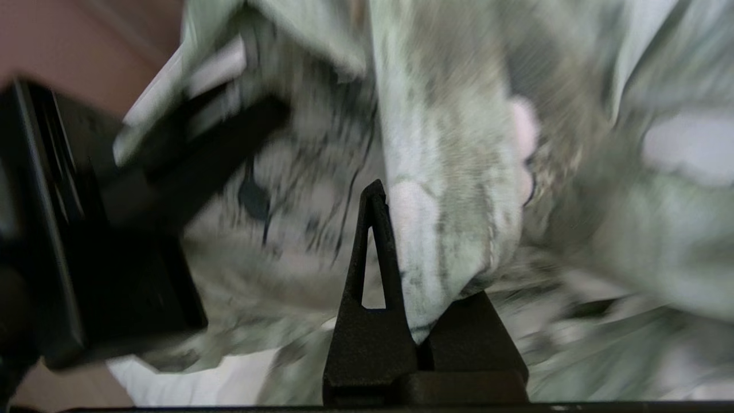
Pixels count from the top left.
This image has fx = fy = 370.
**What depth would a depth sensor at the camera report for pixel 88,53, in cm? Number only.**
105.2

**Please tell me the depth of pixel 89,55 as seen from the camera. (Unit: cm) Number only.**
105.6

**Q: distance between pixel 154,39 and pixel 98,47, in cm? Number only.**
17.3

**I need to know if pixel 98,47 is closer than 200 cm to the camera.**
yep

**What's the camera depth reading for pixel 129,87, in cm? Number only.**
116.0

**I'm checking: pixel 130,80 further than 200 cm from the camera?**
nope

